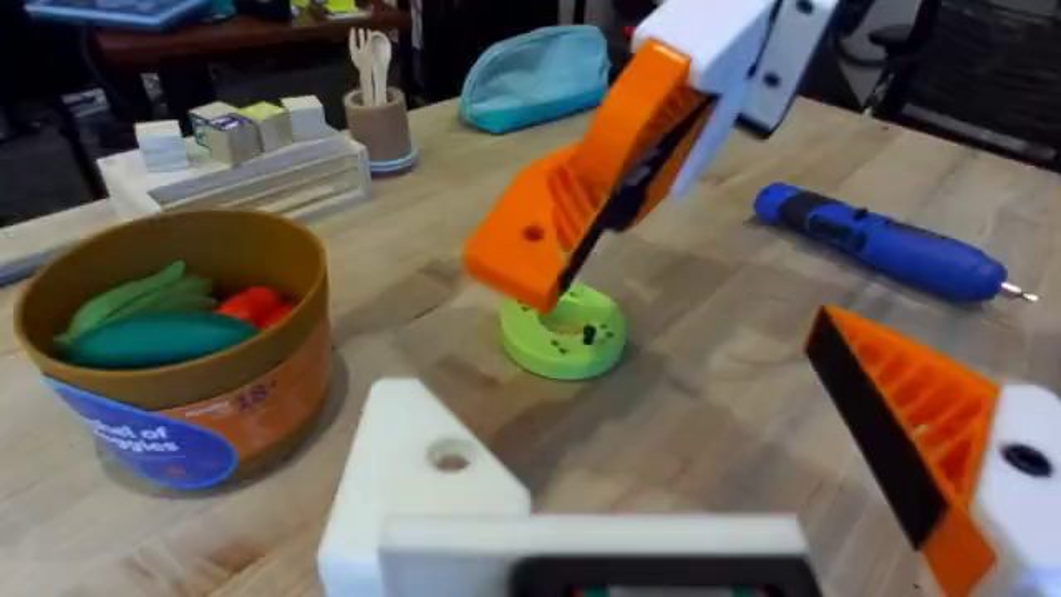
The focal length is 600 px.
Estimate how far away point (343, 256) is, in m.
0.495
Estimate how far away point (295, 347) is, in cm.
29.5
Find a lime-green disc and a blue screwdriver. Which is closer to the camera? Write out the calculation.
Lime-green disc: pixel (566, 345), depth: about 39.9 cm
Blue screwdriver: pixel (925, 259), depth: about 48.8 cm
Comparison: 39.9 < 48.8
Closer: lime-green disc
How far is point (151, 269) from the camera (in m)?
0.347
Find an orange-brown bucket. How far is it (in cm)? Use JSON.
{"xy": [201, 420], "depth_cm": 27.6}
